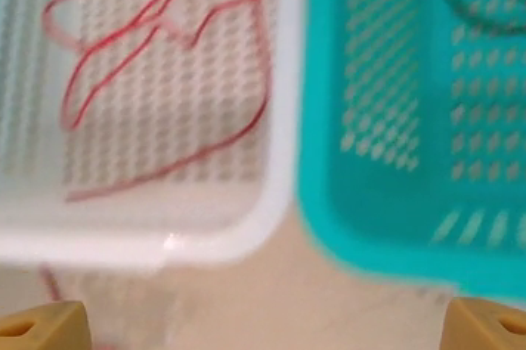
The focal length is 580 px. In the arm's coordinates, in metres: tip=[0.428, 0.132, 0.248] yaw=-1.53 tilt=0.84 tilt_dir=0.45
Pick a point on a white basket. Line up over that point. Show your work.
White basket: at (87, 245)
Going straight down, the gripper lands at: (448, 299)
Offset right in the picture ≈ -0.147 m
Offset up in the picture ≈ 0.023 m
Picture right, in the arm's axes = (cos(yaw), sin(yaw)) = (cos(-1.53), sin(-1.53)) = (0.041, -0.999)
Picture up, in the arm's axes = (-sin(yaw), cos(yaw)) = (0.999, 0.041)
Move = offset right · picture right + offset up · picture up = -0.147 · (0.041, -0.999) + 0.023 · (0.999, 0.041) = (0.017, 0.148) m
New position = tip + move = (0.428, 0.132) + (0.017, 0.148) = (0.445, 0.280) m
Distance to move = √(0.017² + 0.148²) = 0.149 m
Lined up to begin with (within 0.02 m)? 0.149 ≥ 0.02, so no
